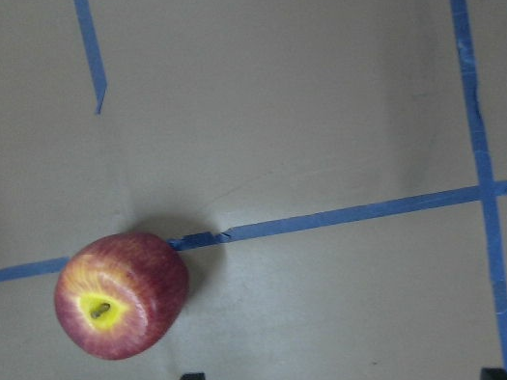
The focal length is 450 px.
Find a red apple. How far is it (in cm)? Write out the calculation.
Location: (122, 290)
Edges: (80, 251), (162, 334)
Size in pixels = √((162 - 80)² + (334 - 251)²) = 117 px
Real size ≈ 6.9 cm
Depth = focal length × real size / size in pixels = 450 × 6.9 / 117 = 26.5 cm
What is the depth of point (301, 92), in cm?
29.3
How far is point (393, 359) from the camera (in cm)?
31.7
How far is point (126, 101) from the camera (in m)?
0.305
